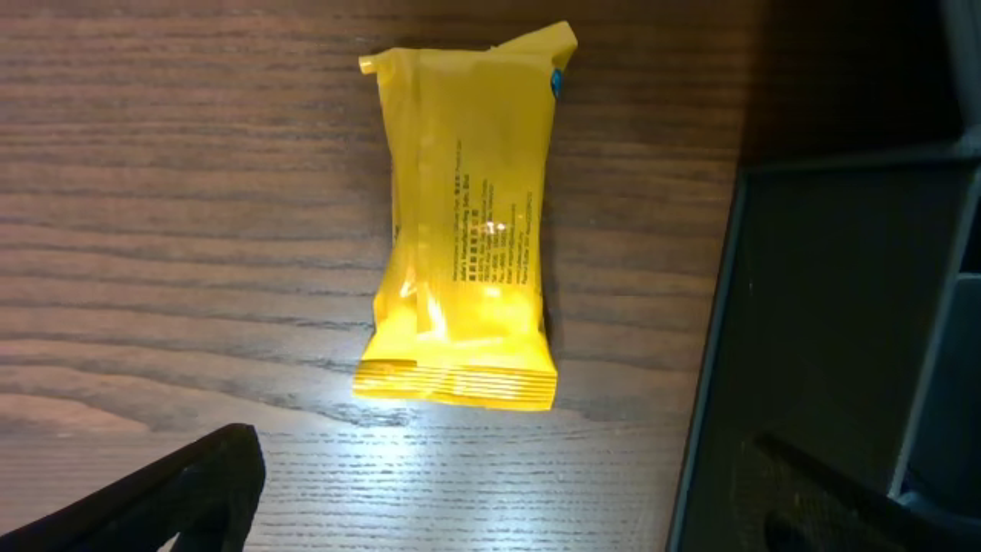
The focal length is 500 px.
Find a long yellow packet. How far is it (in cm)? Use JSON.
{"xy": [457, 347], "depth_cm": 15.2}
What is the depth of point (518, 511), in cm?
19.0
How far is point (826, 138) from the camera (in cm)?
16.5
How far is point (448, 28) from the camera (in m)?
0.158
